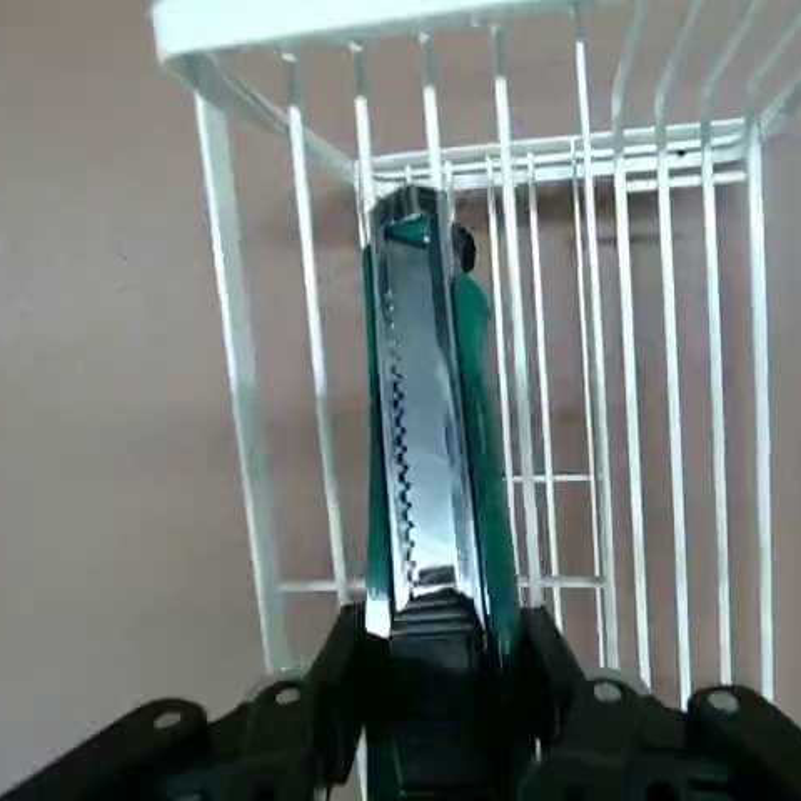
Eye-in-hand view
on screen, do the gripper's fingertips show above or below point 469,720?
Above.
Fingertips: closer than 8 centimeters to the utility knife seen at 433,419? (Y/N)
Y.
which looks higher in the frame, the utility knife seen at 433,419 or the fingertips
The utility knife seen at 433,419.
